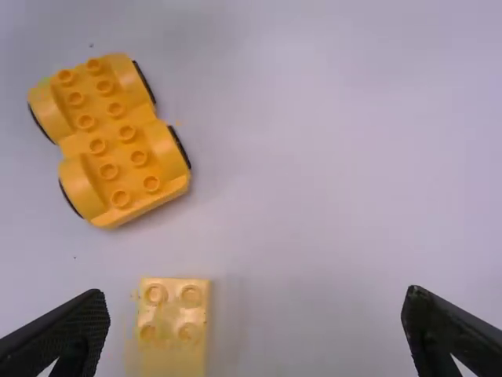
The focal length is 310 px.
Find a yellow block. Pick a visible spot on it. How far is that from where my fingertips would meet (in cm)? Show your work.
Where the fingertips would meet: pixel (254, 305), depth ~ 9.5 cm
Yellow block: pixel (171, 325), depth ~ 13.3 cm
Ahead = object depth - fingertip depth = 13.3 - 9.5 = 3.8 cm
Right of the fingertips ~ -3.6 cm
Down from the fingertips ~ 2.3 cm
Distance = sqrt(ahead**2 + right**2 + down**2) = sqrt(3.8**2 + (-3.6)**2 + 2.3**2) = 5.7 cm
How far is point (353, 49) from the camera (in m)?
0.214
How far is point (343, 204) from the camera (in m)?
0.178
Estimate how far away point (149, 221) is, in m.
0.169
